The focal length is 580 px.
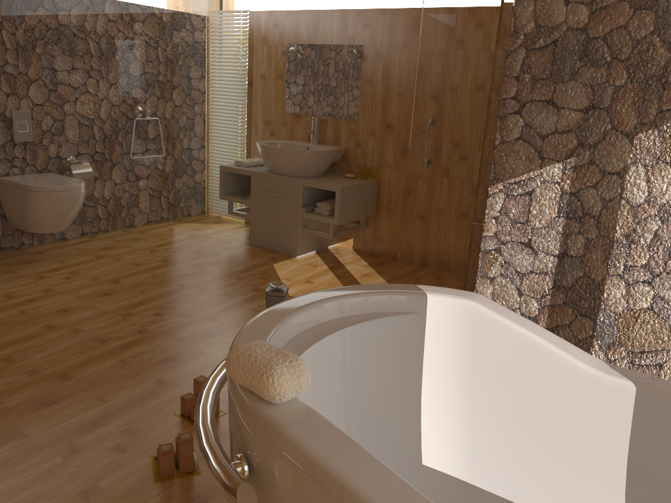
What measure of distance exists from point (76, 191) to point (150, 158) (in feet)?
3.59

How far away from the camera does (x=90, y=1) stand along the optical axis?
4.03 m

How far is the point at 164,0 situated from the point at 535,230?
3.54 meters

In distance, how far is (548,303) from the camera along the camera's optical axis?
8.14 feet

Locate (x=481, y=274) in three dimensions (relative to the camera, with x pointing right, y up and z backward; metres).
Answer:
(0.66, -0.10, -2.63)

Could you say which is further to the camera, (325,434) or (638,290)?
(638,290)

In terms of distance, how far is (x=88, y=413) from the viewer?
2.15 m

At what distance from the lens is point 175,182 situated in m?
4.99

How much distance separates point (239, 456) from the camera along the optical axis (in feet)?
3.42

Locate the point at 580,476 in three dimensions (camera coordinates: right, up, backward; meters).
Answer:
(0.62, -0.56, -1.46)

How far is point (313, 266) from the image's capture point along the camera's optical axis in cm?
404

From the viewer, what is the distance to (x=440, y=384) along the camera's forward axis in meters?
1.63

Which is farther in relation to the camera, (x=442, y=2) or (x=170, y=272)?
(x=170, y=272)

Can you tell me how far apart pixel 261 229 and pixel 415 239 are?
141 cm

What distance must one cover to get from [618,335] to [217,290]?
217cm

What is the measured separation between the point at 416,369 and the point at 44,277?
2734 millimetres

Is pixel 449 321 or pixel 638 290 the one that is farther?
pixel 638 290

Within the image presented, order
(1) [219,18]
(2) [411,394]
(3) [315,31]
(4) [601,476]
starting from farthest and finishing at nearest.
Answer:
(1) [219,18]
(3) [315,31]
(2) [411,394]
(4) [601,476]

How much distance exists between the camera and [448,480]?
1.63m

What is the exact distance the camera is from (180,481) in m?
1.82

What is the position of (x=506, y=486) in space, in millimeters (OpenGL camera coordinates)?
(458, -632, -1559)

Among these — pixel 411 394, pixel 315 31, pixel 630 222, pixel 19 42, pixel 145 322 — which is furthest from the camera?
pixel 315 31

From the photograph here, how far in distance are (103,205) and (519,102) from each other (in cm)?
328
